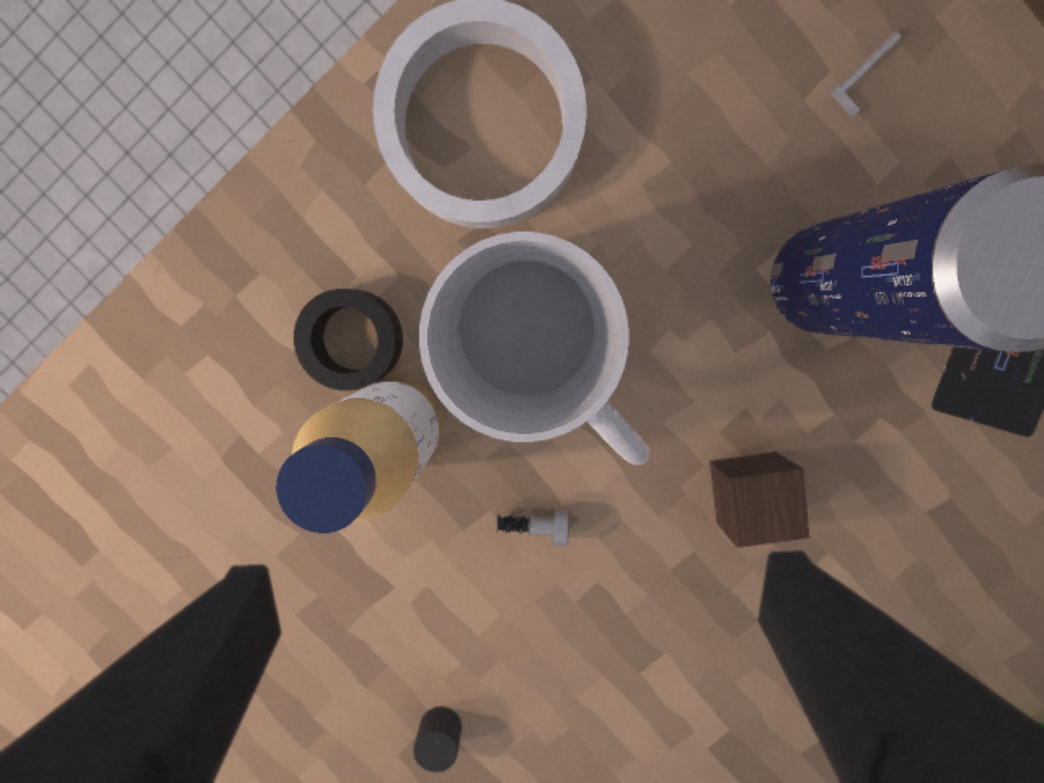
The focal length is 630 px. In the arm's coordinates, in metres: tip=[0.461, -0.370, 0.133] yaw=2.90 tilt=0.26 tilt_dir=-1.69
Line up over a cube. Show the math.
Cube: pixel (759, 499)
Where the gripper would land: (529, 395)
Error right in the image: about 0.106 m
Error up in the image: about -0.046 m
Image right, in the arm's axes = (cos(yaw), sin(yaw)) = (cos(2.90), sin(2.90)) = (-0.971, 0.239)
Image up, in the arm's axes = (-sin(yaw), cos(yaw)) = (-0.239, -0.971)
Move = error right * image right + error up * image up = 0.106 * (-0.971, 0.239) + (-0.046) * (-0.239, -0.971) = (-0.092, 0.070) m
Target = tip + move = (0.461, -0.370) + (-0.092, 0.070) = (0.369, -0.300) m
Length of the move = sqrt((-0.092)^2 + 0.070^2) = 0.116 m
Lined up already (within 0.02 m)? 0.116 >= 0.02, so no
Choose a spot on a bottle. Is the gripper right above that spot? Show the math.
Bottle: pixel (359, 455)
Where the gripper would land: (529, 395)
Error right in the image: about -0.057 m
Error up in the image: about -0.005 m
Image right, in the arm's axes = (cos(yaw), sin(yaw)) = (cos(2.90), sin(2.90)) = (-0.971, 0.239)
Image up, in the arm's axes = (-sin(yaw), cos(yaw)) = (-0.239, -0.971)
Move = error right * image right + error up * image up = -0.057 * (-0.971, 0.239) + (-0.005) * (-0.239, -0.971) = (0.057, -0.009) m
Target = tip + move = (0.461, -0.370) + (0.057, -0.009) = (0.518, -0.379) m
Length of the move = sqrt(0.057^2 + (-0.009)^2) = 0.058 m
Lined up (within 0.02 m)? 0.058 >= 0.02, so no
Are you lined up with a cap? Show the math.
Cap: pixel (437, 739)
Where the gripper would land: (529, 395)
Error right in the image: about -0.049 m
Error up in the image: about -0.176 m
Image right, in the arm's axes = (cos(yaw), sin(yaw)) = (cos(2.90), sin(2.90)) = (-0.971, 0.239)
Image up, in the arm's axes = (-sin(yaw), cos(yaw)) = (-0.239, -0.971)
Move = error right * image right + error up * image up = -0.049 * (-0.971, 0.239) + (-0.176) * (-0.239, -0.971) = (0.090, 0.159) m
Target = tip + move = (0.461, -0.370) + (0.090, 0.159) = (0.551, -0.211) m
Length of the move = sqrt(0.090^2 + 0.159^2) = 0.183 m
Lined up (within 0.02 m)? 0.183 >= 0.02, so no
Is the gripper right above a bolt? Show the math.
Bolt: pixel (539, 526)
Where the gripper would land: (529, 395)
Error right in the image: about 0.004 m
Error up in the image: about -0.064 m
Image right, in the arm's axes = (cos(yaw), sin(yaw)) = (cos(2.90), sin(2.90)) = (-0.971, 0.239)
Image up, in the arm's axes = (-sin(yaw), cos(yaw)) = (-0.239, -0.971)
Move = error right * image right + error up * image up = 0.004 * (-0.971, 0.239) + (-0.064) * (-0.239, -0.971) = (0.011, 0.063) m
Target = tip + move = (0.461, -0.370) + (0.011, 0.063) = (0.472, -0.307) m
Length of the move = sqrt(0.011^2 + 0.063^2) = 0.064 m
Lined up (within 0.02 m)? 0.064 >= 0.02, so no
